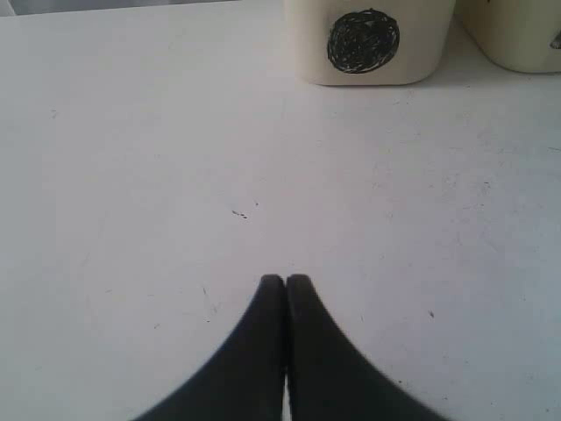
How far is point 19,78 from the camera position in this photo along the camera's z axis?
1.713ft

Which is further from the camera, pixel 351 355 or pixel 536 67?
pixel 536 67

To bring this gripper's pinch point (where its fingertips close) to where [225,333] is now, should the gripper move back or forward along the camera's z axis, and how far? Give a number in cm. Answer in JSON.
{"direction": "forward", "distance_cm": 13.5}

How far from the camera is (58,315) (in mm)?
271

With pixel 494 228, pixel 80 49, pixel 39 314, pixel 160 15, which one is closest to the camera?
pixel 39 314

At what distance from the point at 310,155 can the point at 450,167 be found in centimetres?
11.5

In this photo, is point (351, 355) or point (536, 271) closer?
point (351, 355)

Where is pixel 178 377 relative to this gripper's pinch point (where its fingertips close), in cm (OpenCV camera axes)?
(-5.6, 7.0, 11.7)

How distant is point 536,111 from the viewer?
408 mm

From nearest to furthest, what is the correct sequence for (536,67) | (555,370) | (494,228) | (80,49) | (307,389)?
(307,389), (555,370), (494,228), (536,67), (80,49)

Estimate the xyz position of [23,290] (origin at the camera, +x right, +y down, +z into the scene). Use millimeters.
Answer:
(-168, 65, 286)

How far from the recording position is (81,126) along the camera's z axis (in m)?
0.434

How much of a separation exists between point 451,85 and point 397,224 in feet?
0.714

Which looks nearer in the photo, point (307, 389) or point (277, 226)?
point (307, 389)

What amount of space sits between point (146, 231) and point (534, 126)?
0.345m

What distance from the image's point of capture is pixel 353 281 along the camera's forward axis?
0.904ft

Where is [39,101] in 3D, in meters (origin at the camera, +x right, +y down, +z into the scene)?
(-0.262, -0.098, 0.478)

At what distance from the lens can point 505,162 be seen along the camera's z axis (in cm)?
35.6

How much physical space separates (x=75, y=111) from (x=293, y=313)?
436mm

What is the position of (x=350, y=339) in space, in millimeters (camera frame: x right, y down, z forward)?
(41, 85, 247)

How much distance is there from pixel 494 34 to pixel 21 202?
1.568 feet

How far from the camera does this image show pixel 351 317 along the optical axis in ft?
0.844

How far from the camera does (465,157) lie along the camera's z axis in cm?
36.4

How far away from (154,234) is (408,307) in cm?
18.2

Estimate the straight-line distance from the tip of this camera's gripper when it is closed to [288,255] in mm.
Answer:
176

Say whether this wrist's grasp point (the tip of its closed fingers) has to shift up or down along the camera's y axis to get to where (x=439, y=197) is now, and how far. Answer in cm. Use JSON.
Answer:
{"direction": "up", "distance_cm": 2.7}

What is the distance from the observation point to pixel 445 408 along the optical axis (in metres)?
0.217
